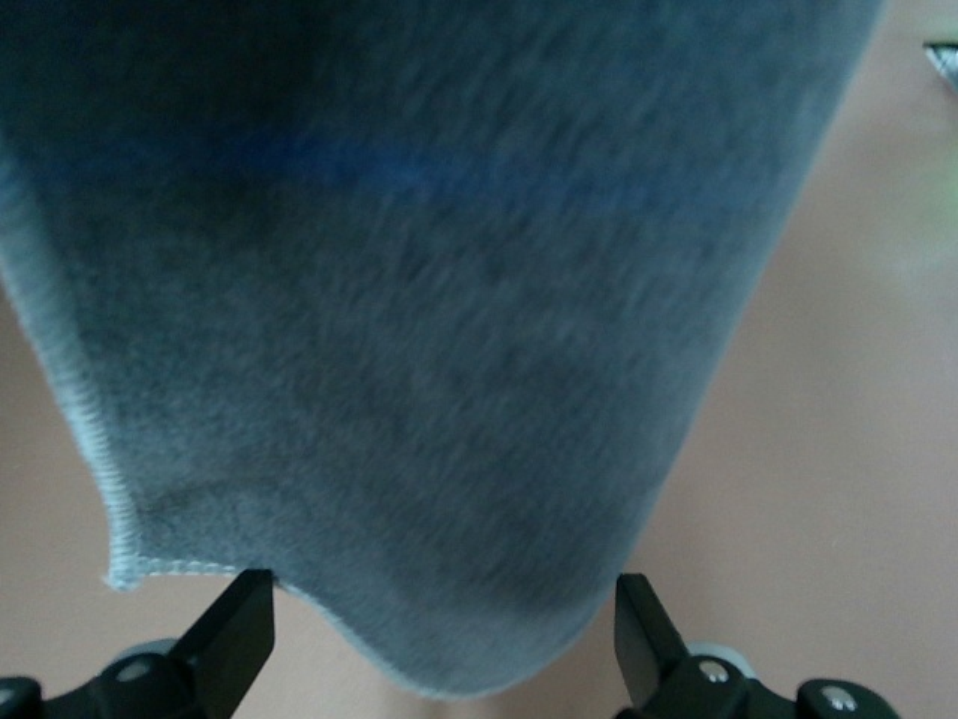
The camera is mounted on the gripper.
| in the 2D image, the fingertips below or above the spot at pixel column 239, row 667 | above |
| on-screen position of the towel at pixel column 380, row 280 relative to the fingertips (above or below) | above |
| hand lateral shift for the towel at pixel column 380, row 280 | 1.3 centimeters left |
